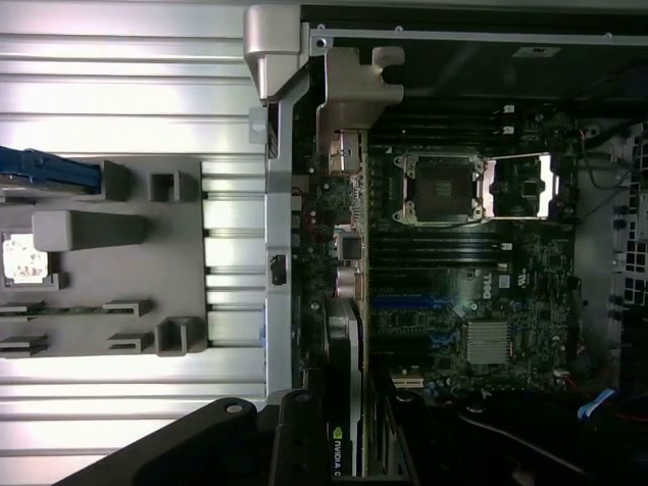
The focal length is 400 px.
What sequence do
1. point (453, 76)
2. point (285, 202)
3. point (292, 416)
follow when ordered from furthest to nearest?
1. point (453, 76)
2. point (285, 202)
3. point (292, 416)

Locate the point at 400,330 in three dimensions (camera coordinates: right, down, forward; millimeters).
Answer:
(80, 91, 418)

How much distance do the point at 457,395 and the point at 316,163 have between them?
28.4cm

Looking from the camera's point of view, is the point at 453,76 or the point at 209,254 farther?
the point at 209,254

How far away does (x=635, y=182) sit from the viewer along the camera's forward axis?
1.378 feet

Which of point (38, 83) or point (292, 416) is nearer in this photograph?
point (292, 416)

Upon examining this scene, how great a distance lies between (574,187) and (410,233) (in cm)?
17.9

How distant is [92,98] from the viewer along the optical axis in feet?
1.36

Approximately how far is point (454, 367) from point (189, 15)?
1.503ft

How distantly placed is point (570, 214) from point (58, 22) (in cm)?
56.7

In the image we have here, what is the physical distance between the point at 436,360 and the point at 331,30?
328 millimetres

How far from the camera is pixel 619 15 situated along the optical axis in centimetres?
26.1

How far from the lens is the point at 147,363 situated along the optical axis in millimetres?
430

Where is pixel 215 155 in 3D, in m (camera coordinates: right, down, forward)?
(-0.113, -0.091, 0.421)

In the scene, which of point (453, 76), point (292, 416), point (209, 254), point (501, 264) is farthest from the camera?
point (209, 254)

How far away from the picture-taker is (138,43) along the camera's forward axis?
1.355ft

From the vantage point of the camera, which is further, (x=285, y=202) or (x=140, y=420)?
(x=140, y=420)

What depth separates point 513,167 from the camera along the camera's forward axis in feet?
1.36

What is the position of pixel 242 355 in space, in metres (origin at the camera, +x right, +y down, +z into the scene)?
(-0.088, 0.122, 0.431)

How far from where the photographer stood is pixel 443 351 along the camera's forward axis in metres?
0.42

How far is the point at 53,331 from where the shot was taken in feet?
1.38

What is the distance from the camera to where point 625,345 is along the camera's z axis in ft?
1.24

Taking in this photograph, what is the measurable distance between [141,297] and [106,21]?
0.29 metres
